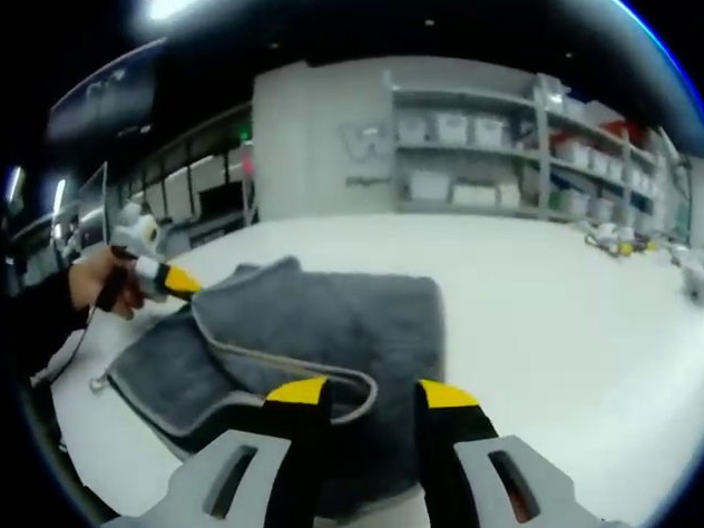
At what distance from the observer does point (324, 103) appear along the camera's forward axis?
2.338 metres

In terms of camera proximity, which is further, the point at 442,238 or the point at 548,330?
the point at 442,238

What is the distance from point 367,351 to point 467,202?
239.5 cm

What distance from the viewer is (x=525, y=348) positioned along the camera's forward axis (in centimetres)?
18.3

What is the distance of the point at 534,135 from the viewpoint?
1872mm

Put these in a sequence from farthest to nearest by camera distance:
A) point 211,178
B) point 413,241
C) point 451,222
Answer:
point 211,178, point 451,222, point 413,241

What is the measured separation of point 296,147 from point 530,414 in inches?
117.92

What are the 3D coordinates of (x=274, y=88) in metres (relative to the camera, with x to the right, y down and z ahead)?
(-1.033, -2.270, 2.310)

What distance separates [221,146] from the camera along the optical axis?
10.720 feet

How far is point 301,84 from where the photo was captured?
2268 millimetres

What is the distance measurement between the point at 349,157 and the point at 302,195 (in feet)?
2.359

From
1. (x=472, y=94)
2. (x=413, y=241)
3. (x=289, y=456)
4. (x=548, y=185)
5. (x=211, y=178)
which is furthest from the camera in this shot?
(x=211, y=178)

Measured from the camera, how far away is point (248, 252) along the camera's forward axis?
0.632 meters

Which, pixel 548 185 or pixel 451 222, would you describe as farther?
pixel 548 185

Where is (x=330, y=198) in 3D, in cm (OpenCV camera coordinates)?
(-26.1, -77.1, 271.8)

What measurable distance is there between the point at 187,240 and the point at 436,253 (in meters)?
2.334

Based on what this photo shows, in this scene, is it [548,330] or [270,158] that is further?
[270,158]

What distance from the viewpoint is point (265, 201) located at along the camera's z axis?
281.9cm

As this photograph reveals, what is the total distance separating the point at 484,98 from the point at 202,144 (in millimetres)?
4374

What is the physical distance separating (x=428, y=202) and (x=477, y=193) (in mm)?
586

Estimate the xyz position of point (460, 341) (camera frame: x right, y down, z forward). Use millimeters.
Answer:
(111, 79, 216)

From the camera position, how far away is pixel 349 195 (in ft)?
8.784

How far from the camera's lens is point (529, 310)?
9.54 inches
